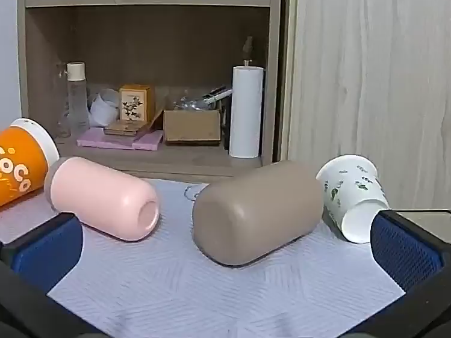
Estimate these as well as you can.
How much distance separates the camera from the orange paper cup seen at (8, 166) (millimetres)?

Roughly 434 mm from the viewpoint.

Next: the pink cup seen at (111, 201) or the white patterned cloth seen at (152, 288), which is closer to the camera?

The white patterned cloth is in front.

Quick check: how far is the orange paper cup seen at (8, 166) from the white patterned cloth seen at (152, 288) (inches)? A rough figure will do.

I'd say 8 in.

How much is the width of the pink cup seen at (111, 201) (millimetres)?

It measures about 59 mm.

